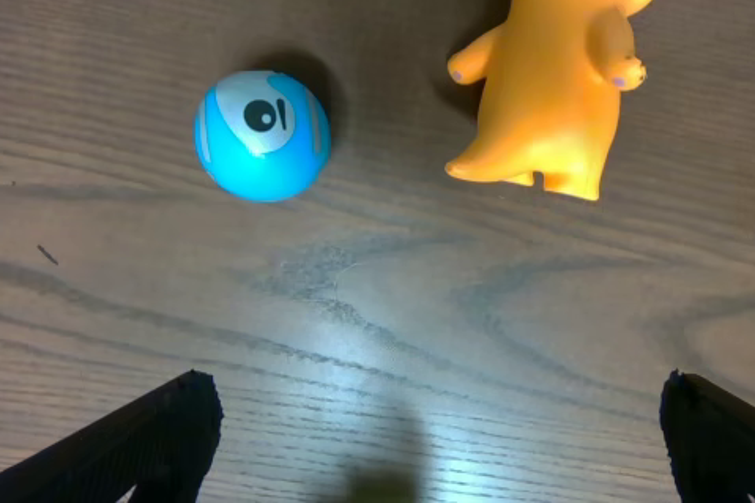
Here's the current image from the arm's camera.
1. Does a forward move of 9 inches take the gripper's fingertips past the blue ball at pixel (262,125)? Return a boolean.
true
2. Relative position in the image: is the yellow toy at pixel (555,60) right or left of the blue ball at pixel (262,125)?
right
3. Is it true that advancing the gripper 3.7 inches would make its fingertips overshoot the yellow toy at pixel (555,60)? Return a boolean.
false
